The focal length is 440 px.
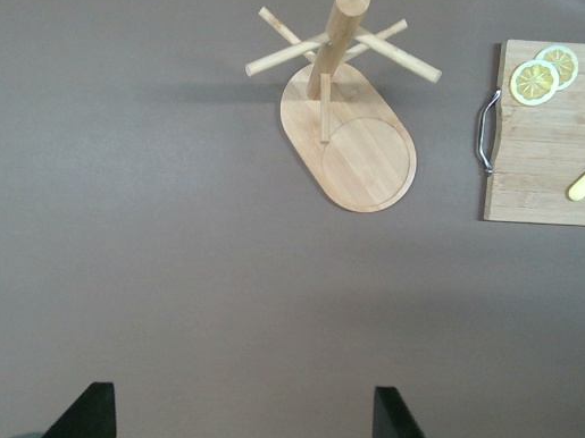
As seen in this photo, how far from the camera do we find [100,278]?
61.0 centimetres

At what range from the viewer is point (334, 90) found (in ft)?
1.98

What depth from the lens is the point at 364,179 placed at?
61.3 centimetres

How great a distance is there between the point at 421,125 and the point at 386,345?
0.31 m

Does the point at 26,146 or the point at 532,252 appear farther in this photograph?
the point at 532,252

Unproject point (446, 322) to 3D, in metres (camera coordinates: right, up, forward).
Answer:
(0.222, -0.150, 0.635)

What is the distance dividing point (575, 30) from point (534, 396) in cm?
51.7

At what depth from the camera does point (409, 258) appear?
628mm

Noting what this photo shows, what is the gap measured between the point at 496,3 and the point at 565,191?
0.27 metres

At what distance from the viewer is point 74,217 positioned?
604mm

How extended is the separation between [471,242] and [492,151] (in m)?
0.13

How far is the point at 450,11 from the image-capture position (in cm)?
61.3

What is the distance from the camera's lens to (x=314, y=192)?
617 millimetres

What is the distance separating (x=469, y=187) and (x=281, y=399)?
0.41 m

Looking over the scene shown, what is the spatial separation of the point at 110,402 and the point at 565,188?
0.65 metres

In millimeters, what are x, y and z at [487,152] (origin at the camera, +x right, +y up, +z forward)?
(269, 91, 623)

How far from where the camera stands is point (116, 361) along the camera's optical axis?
0.62 m

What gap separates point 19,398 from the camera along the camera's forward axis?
2.009 ft

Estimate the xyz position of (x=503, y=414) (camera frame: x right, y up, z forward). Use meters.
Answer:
(0.313, -0.291, 0.647)
